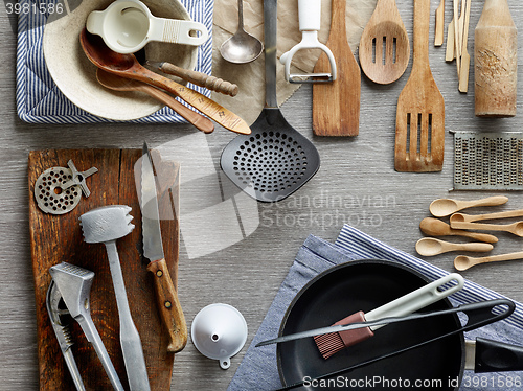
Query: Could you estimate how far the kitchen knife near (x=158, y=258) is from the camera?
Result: ~82.6 centimeters
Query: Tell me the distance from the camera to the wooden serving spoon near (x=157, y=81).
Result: ~77.2 centimeters
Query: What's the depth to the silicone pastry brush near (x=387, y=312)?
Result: ~78.5 centimeters
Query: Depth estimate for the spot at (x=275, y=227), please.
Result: ~85.6 centimeters
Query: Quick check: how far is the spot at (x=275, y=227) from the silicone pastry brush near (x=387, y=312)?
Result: ~16.5 centimeters
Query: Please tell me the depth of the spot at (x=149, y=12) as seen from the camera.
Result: ~77.4 centimeters
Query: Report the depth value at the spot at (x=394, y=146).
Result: ~85.1 centimeters
